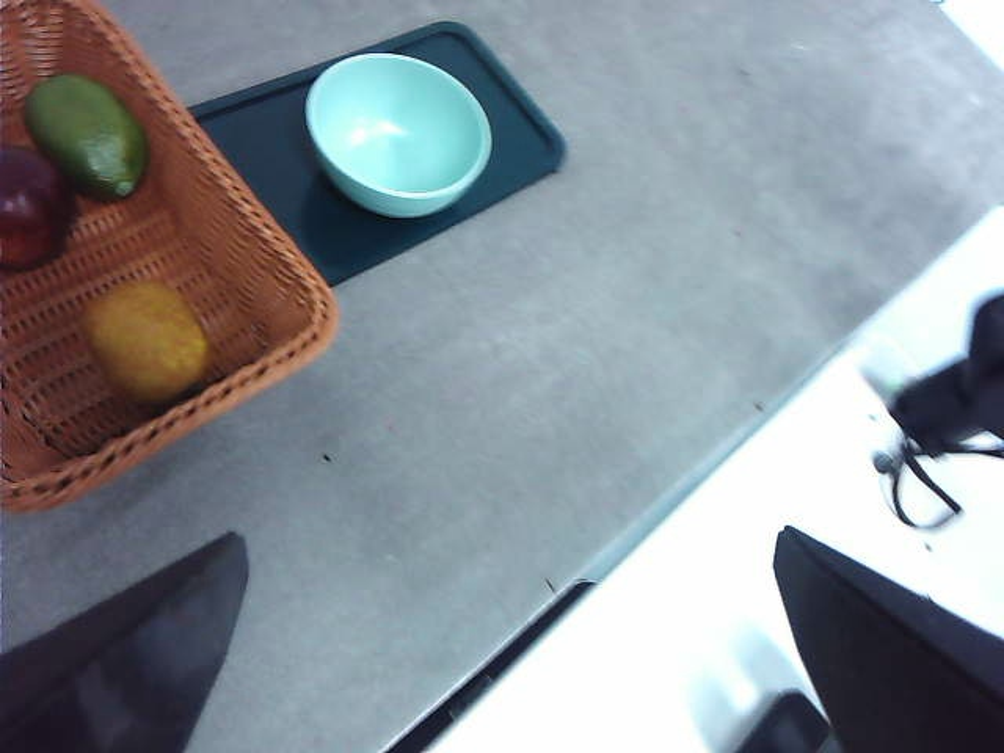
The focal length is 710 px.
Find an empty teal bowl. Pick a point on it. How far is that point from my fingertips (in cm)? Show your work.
Where the fingertips would meet: at (519, 548), depth ≈ 12.3 cm
Empty teal bowl: at (399, 132), depth ≈ 53.4 cm
Ahead = object depth - fingertip depth = 53.4 - 12.3 = 41.1 cm
Right of the fingertips ≈ -8.6 cm
Down from the fingertips ≈ -21.3 cm
Distance = sqrt(ahead^2 + right^2 + down^2) = sqrt(41.1^2 + (-8.6)^2 + (-21.3)^2) = 47.1 cm
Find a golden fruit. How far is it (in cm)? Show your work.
Position in the image: (148, 338)
Opposite edges: (115, 287), (180, 394)
Apparent size = sqrt((180 - 115)^2 + (394 - 287)^2) = 125 px
True size ≈ 6.7 cm
Distance = focal length * true size / apparent size = 710 * 6.7 / 125 = 38.1 cm
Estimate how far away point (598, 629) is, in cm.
44.1
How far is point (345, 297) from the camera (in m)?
0.48
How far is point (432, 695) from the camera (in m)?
0.40
